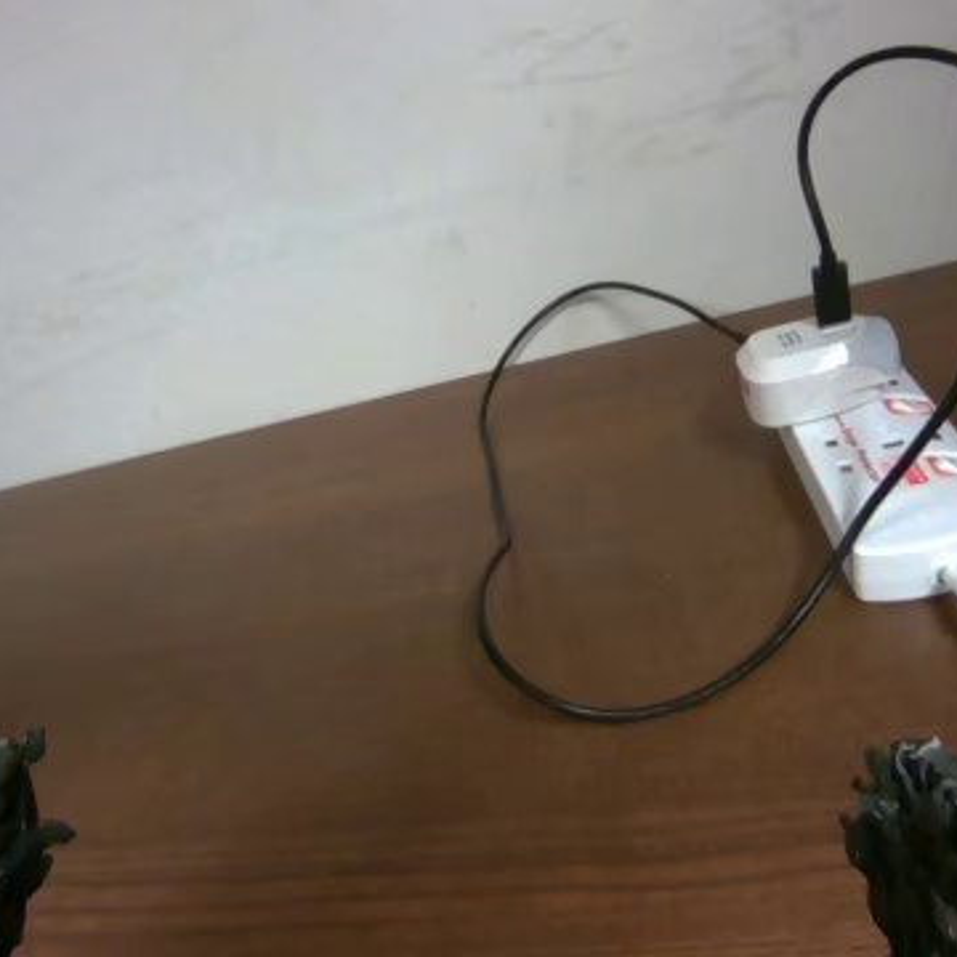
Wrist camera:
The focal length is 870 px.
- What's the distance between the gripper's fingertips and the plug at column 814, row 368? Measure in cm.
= 34.3
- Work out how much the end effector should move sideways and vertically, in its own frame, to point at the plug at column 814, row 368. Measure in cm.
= right: 15.9, down: 4.5
